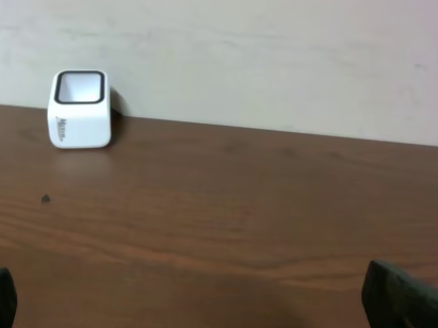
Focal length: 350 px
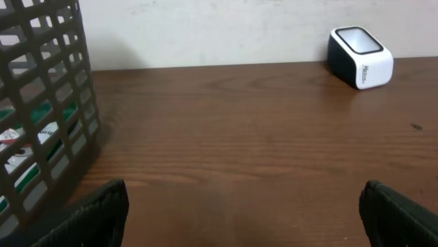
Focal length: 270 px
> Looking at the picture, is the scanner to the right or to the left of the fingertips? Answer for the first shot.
left
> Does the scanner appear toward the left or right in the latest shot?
right
